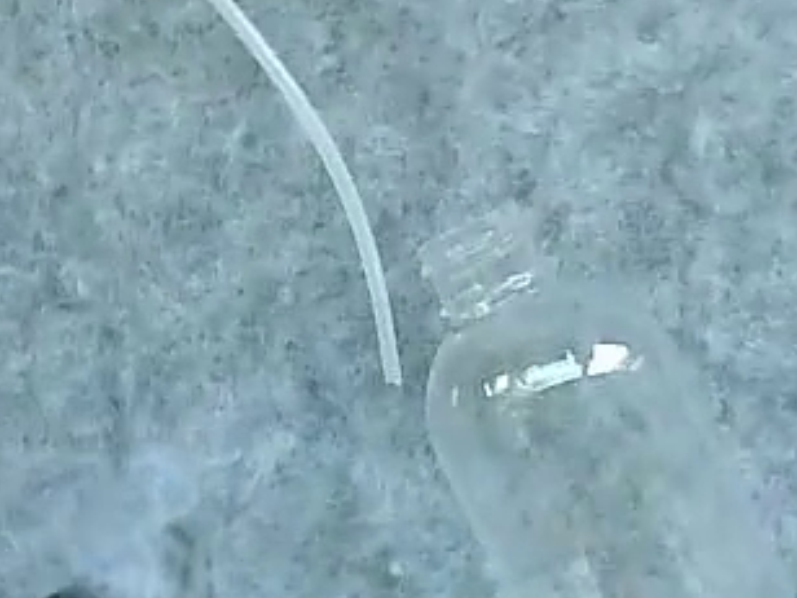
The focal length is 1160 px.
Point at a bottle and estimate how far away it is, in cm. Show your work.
Position in the image: (580, 449)
Edges: (497, 593), (732, 478)
Size in pixels = sqrt((732 - 497)**2 + (593 - 478)**2) = 262 px
True size ~ 4.9 cm
Distance from the camera = focal length * true size / size in pixels = 1160 * 4.9 / 262 = 21.7 cm
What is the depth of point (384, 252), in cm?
20.6
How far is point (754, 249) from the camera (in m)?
0.214
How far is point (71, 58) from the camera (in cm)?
19.8
